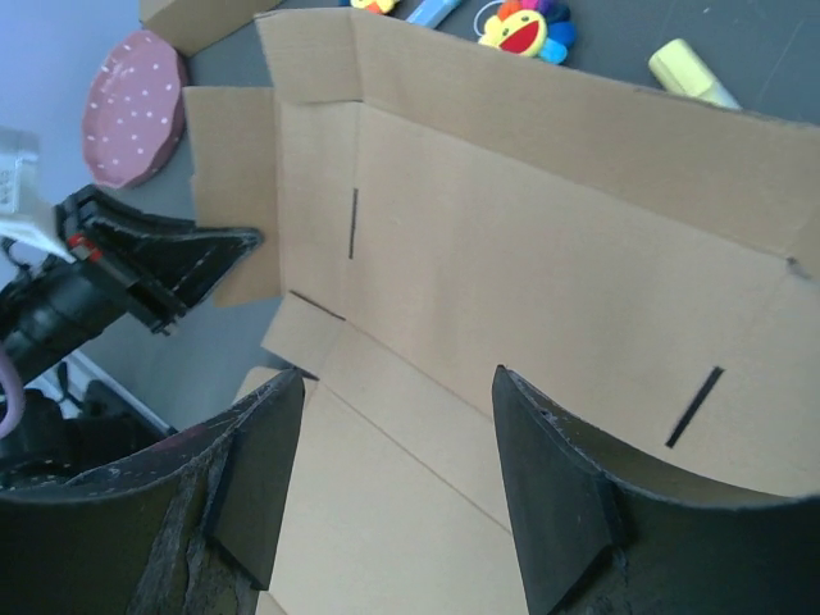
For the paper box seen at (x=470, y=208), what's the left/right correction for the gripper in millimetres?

41 millimeters right

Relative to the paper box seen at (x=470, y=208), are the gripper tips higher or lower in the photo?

lower

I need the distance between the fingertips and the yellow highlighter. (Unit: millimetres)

295 millimeters

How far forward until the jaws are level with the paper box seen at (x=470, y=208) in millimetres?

164 millimeters

